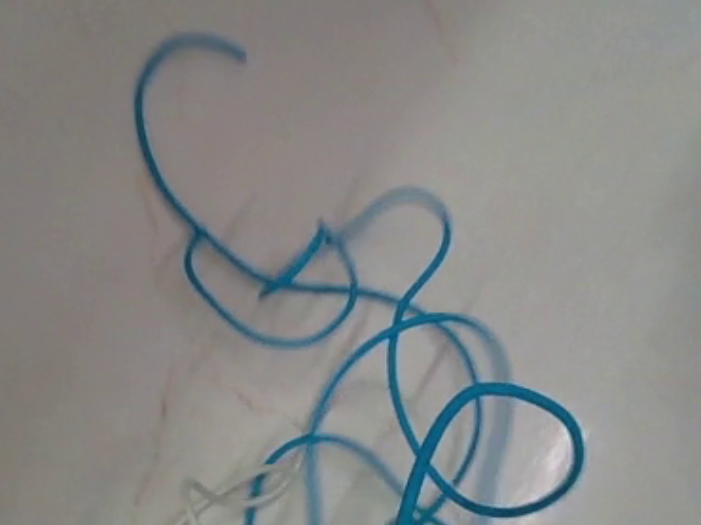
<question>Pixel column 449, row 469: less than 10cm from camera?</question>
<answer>No</answer>
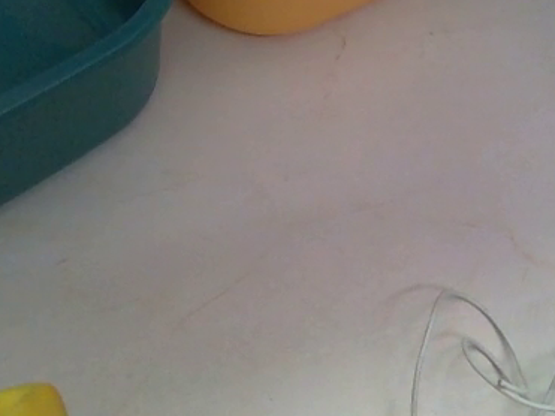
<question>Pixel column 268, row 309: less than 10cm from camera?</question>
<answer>No</answer>
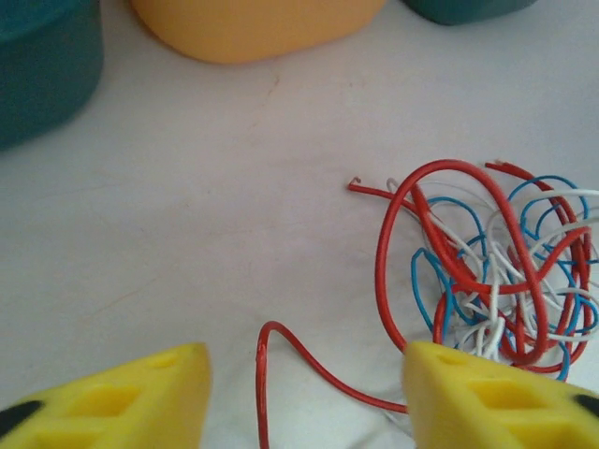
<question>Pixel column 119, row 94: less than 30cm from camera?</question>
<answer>Yes</answer>
